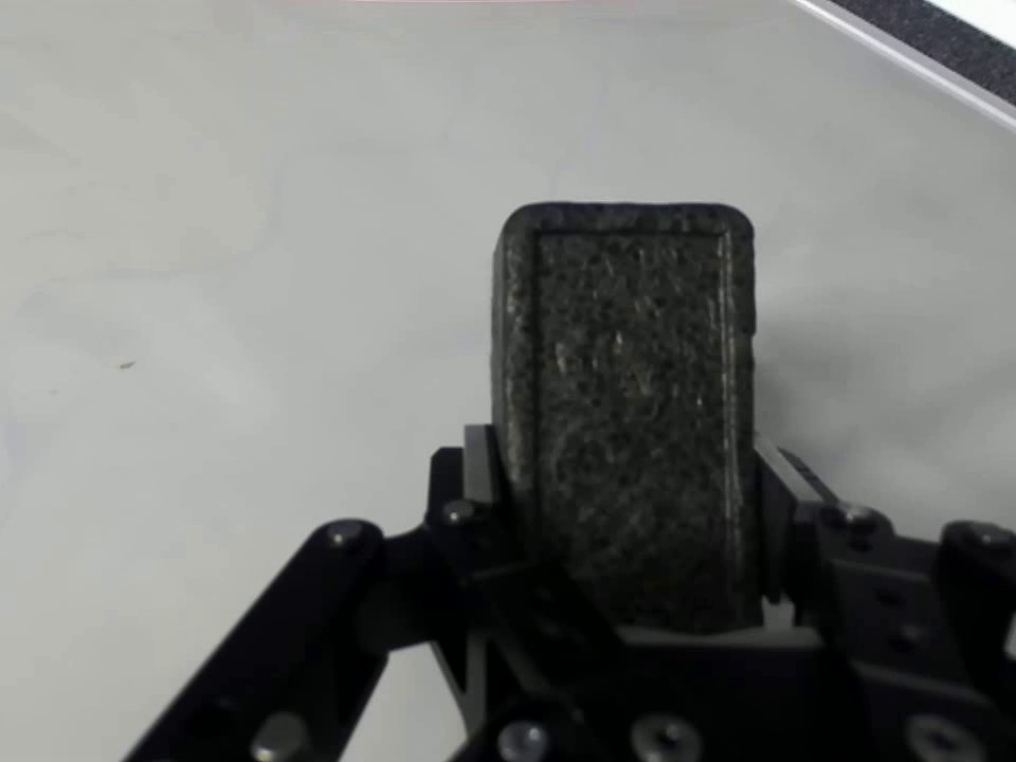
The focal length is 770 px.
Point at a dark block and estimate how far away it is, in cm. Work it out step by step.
Location: (633, 423)
Edge pixels: (491, 421), (752, 415)
Apparent span = √((752 - 491)² + (421 - 415)²) = 261 px
Actual span ≈ 4.9 cm
Distance = focal length · actual span / apparent span = 770 · 4.9 / 261 = 14.5 cm
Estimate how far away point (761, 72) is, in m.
0.402
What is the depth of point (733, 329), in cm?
14.5
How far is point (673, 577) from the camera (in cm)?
14.1
